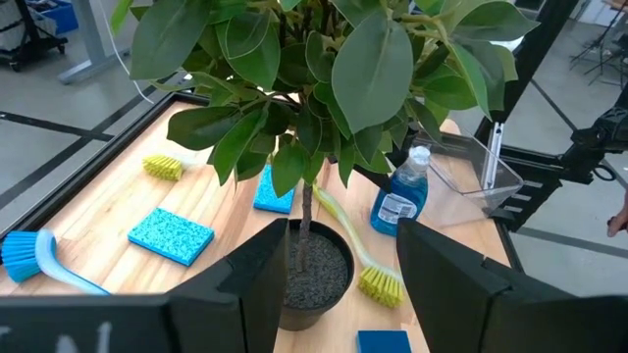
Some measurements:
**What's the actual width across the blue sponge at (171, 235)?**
6.4cm

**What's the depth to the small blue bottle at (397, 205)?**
49.7cm

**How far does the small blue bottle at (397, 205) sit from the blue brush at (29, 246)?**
50.3cm

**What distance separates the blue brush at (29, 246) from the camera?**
39.8cm

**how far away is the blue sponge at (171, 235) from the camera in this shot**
45.8cm

